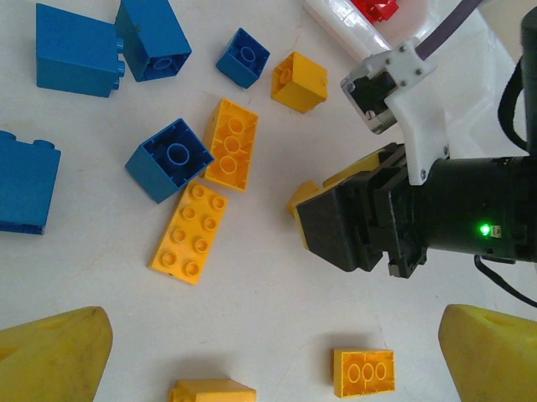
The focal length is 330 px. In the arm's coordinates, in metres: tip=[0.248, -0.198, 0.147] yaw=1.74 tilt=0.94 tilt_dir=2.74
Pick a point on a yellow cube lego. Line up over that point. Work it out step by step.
Yellow cube lego: at (190, 389)
Spot straight below the gripper: (142, 313)
Gap right in the image ≈ 0.023 m
Gap up in the image ≈ -0.040 m
Image right, in the arm's axes = (cos(yaw), sin(yaw)) = (cos(1.74), sin(1.74)) = (-0.168, 0.986)
Image up, in the arm's axes = (-sin(yaw), cos(yaw)) = (-0.986, -0.168)
Move = gap right × image right + gap up × image up = 0.023 × (-0.168, 0.986) + (-0.040) × (-0.986, -0.168) = (0.036, 0.029) m
Goal = tip + move = (0.248, -0.198) + (0.036, 0.029) = (0.284, -0.169) m
Distance to move = √(0.036² + 0.029²) = 0.046 m
Lined up before moving (within 0.02 m)? 0.046 ≥ 0.02, so no
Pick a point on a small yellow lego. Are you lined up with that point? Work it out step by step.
Small yellow lego: at (362, 372)
Spot straight below the gripper: (142, 313)
Gap right in the image ≈ 0.166 m
Gap up in the image ≈ -0.048 m
Image right, in the arm's axes = (cos(yaw), sin(yaw)) = (cos(1.74), sin(1.74)) = (-0.168, 0.986)
Image up, in the arm's axes = (-sin(yaw), cos(yaw)) = (-0.986, -0.168)
Move = gap right × image right + gap up × image up = 0.166 × (-0.168, 0.986) + (-0.048) × (-0.986, -0.168) = (0.019, 0.172) m
Goal = tip + move = (0.248, -0.198) + (0.019, 0.172) = (0.267, -0.026) m
Distance to move = √(0.019² + 0.172²) = 0.173 m
Lined up (within 0.02 m)? 0.173 ≥ 0.02, so no
